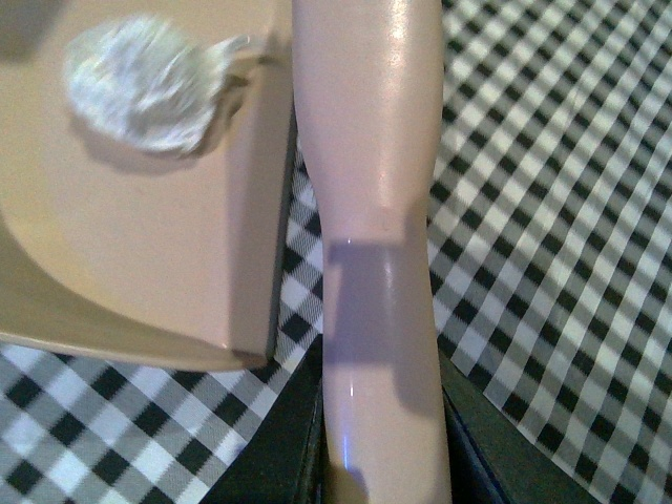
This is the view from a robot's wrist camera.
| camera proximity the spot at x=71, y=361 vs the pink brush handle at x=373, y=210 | the pink brush handle at x=373, y=210 |
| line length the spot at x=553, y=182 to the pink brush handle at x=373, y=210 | 16.8 cm |
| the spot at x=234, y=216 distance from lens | 17.4 cm |
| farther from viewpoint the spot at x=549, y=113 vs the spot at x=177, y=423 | the spot at x=549, y=113 |
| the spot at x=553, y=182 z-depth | 21.3 cm |
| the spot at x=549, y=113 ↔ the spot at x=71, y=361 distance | 25.1 cm |
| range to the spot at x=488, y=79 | 21.9 cm |
